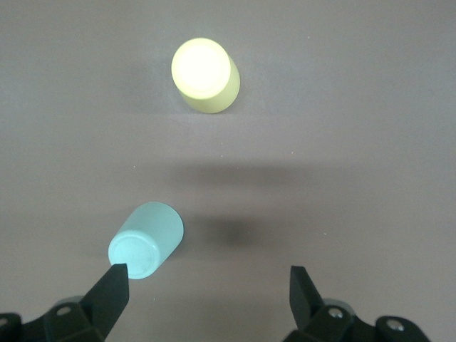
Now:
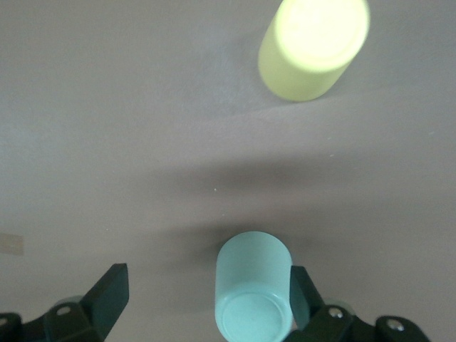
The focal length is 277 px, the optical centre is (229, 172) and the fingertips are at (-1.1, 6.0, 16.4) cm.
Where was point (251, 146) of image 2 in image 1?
[164, 139]
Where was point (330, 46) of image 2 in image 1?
[205, 83]
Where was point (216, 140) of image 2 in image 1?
[140, 129]
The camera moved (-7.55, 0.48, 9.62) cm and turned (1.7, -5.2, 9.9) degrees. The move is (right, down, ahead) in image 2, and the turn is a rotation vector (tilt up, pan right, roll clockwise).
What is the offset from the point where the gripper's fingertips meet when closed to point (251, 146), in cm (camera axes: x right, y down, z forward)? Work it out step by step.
Match in image 1: (164, 139)
Lens distortion: small
Without the rotation = (164, 139) rotated by (-1.7, 5.2, -9.9) degrees = (186, 157)
Parallax in x = 186 - 251 = -65 px
Pixels from centre = 186 - 229 = -43 px
Depth = (focal length * move right - pixels from centre * move ahead) / parallax = (277 * (-7.55) - (-43) * 9.62) / (-65) = (-2091.35 - (-413.66)) / (-65) = -1677.69 / (-65) = 25.8 cm
Right of the camera = (x - centre x) * depth / focal length = (251 - 229) * 25.8 / 277 = 2.0 cm
Down from the camera = (y - centre y) * depth / focal length = (146 - 172) * 25.8 / 277 = -2.4 cm
Offset = (right, down, depth) - fingertips = (2.0, -2.4, 25.8) - (-1.1, 6.0, 16.4) = (3.1, -8.4, 9.4) cm
Between the fingers? no
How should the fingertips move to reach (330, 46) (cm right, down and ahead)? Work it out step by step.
Match in image 1: (205, 83)
Lens distortion: small
Without the rotation = (205, 83) rotated by (-1.7, 5.2, -9.9) degrees = (216, 96)
Parallax in x = 216 - 330 = -114 px
Pixels from centre = 216 - 229 = -13 px
Depth = (focal length * move right - pixels from centre * move ahead) / parallax = (277 * (-7.55) - (-13) * 9.62) / (-114) = (-2091.35 - (-125.06)) / (-114) = -1966.29 / (-114) = 17.2 cm
Right of the camera = (x - centre x) * depth / focal length = (330 - 229) * 17.2 / 277 = 6.3 cm
Down from the camera = (y - centre y) * depth / focal length = (46 - 172) * 17.2 / 277 = -7.8 cm
Offset = (right, down, depth) - fingertips = (6.3, -7.8, 17.2) - (-1.1, 6.0, 16.4) = (7.4, -13.8, 0.8) cm
Between the fingers? no
